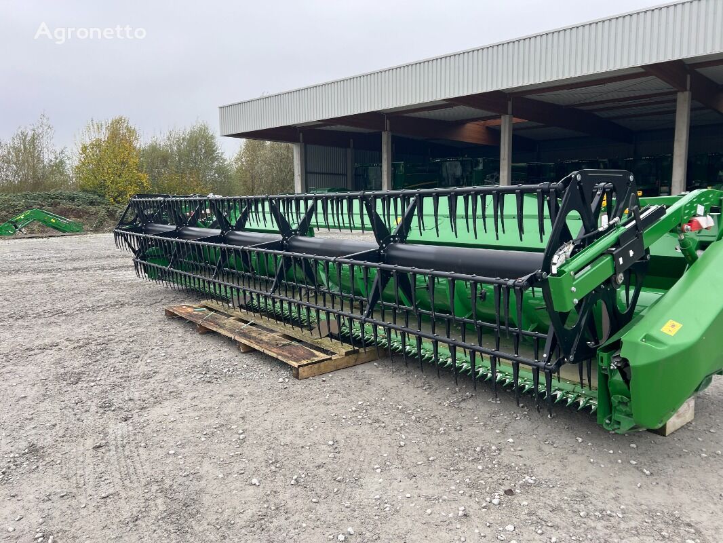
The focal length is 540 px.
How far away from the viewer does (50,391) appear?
145 inches

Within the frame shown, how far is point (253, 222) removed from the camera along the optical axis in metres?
6.87

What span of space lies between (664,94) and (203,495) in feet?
52.9

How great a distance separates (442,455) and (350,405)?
0.81 meters

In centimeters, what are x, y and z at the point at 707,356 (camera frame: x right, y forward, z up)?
(154, 240, -38)

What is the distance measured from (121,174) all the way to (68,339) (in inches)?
923

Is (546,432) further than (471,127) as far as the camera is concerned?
No

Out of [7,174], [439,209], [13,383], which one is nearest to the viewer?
[13,383]

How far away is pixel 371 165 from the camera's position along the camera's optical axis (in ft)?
72.6

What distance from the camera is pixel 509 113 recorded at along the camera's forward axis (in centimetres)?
1512

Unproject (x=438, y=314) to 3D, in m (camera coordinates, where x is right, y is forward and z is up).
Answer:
(0.48, 3.36, -0.27)

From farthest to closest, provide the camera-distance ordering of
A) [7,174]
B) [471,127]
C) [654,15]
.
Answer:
[7,174] → [471,127] → [654,15]

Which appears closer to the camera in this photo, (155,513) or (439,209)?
(155,513)

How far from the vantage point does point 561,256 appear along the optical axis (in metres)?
2.35

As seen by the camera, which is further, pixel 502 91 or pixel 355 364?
pixel 502 91

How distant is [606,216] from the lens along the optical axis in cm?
274

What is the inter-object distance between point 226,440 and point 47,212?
20.7m

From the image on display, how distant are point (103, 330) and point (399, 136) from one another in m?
20.9

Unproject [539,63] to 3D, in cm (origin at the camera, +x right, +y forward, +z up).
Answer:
(382, 1151, 446)

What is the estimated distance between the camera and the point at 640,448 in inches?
107

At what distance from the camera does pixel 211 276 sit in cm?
597

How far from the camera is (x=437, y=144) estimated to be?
26.3 meters

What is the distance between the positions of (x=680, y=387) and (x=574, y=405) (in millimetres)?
885
